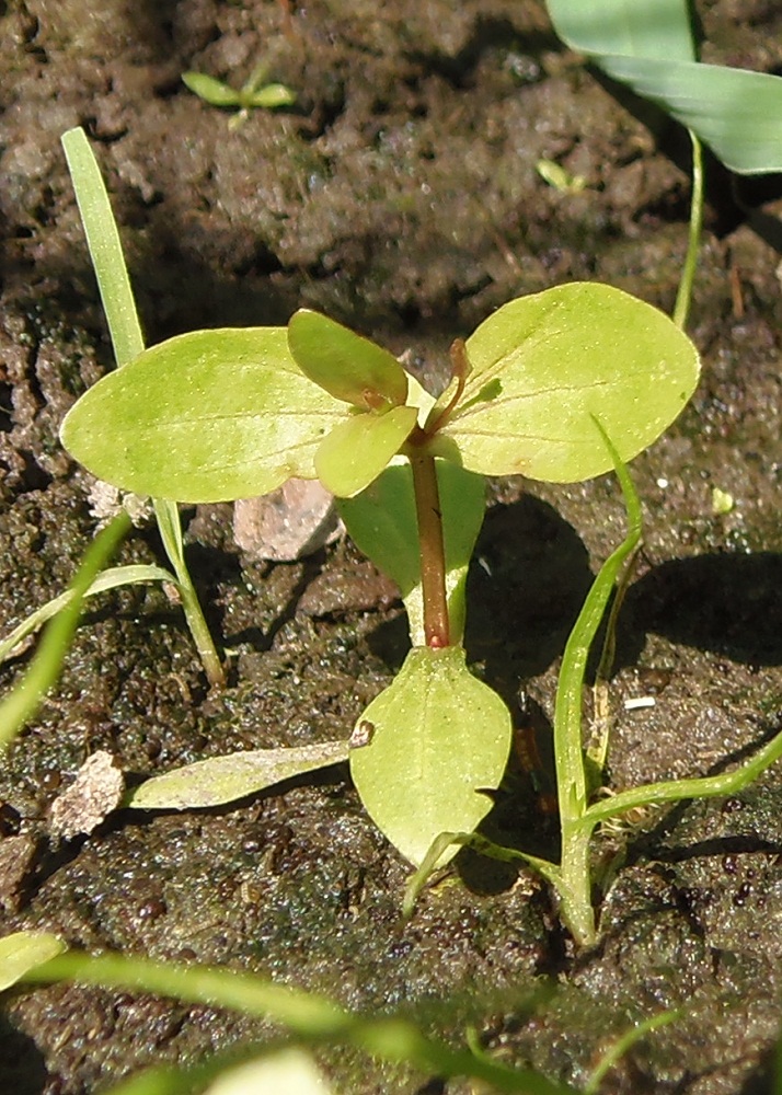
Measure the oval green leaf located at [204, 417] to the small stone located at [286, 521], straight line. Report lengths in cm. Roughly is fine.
2

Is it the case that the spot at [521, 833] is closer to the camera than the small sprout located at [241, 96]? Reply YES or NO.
YES

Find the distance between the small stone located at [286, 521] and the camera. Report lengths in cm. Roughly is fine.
11

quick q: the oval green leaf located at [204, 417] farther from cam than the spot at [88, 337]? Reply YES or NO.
NO

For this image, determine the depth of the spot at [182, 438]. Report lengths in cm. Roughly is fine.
9

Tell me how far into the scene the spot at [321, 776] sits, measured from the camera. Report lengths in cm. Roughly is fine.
10

